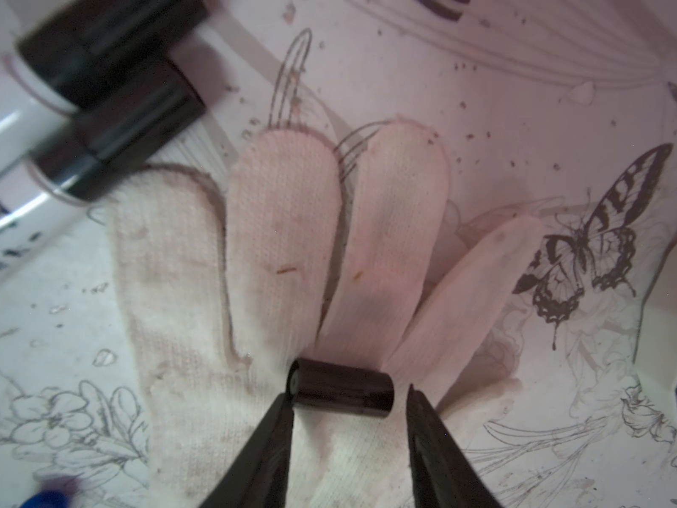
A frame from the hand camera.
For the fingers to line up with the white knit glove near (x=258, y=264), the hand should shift 0.029 meters left.
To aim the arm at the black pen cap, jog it 0.003 meters left and 0.012 meters up.
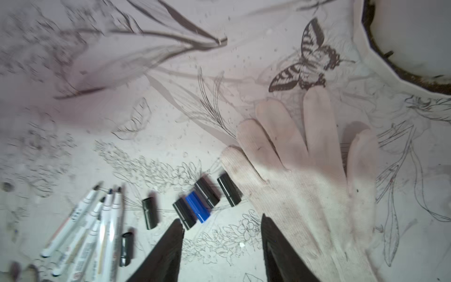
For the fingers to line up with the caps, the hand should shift 0.018 meters left.
